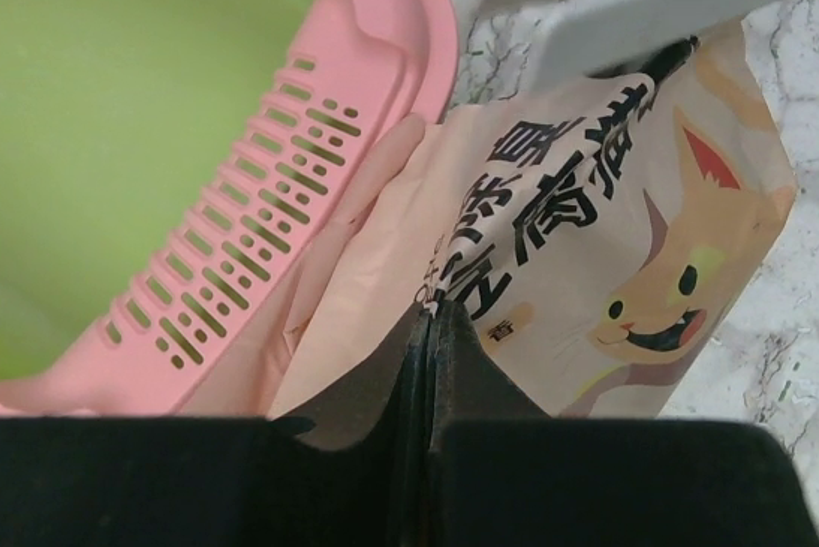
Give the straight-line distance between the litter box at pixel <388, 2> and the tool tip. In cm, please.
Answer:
14.1 centimeters
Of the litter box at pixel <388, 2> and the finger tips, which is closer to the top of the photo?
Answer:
the litter box at pixel <388, 2>
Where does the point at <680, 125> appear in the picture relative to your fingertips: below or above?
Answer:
above
